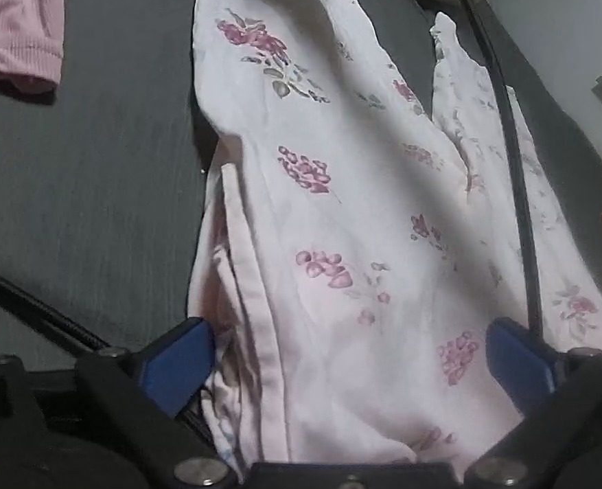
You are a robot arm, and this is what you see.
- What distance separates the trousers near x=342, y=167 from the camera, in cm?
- 26.5 cm
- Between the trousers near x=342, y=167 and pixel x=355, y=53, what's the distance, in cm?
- 16.9 cm
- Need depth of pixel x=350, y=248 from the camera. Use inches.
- 8.4 in
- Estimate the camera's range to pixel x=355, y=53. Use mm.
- 389 mm
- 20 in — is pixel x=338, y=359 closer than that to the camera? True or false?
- True
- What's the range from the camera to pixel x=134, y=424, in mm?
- 76 mm
